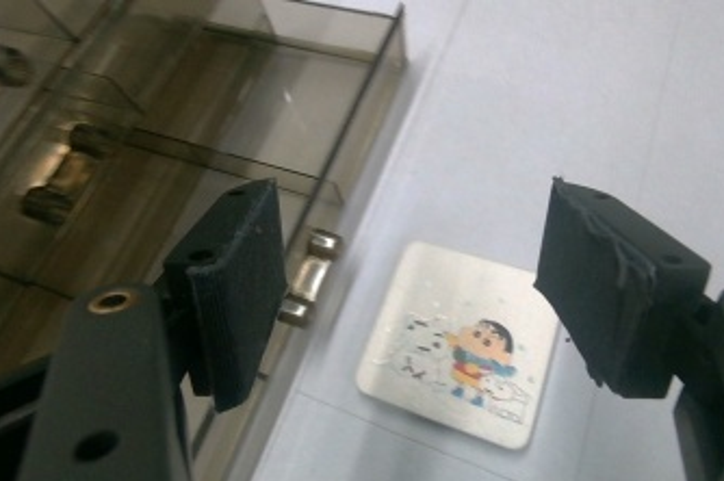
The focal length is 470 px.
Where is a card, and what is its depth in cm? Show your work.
Pixel: (456, 358)
Edge pixels: (382, 310), (546, 370)
Apparent span = sqrt((546 - 382)^2 + (370 - 310)^2) = 175 px
True span ≈ 5.8 cm
Depth = focal length * true span / apparent span = 470 * 5.8 / 175 = 15.6 cm
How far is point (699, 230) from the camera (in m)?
0.162
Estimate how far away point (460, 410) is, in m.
0.150
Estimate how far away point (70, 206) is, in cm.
14.9
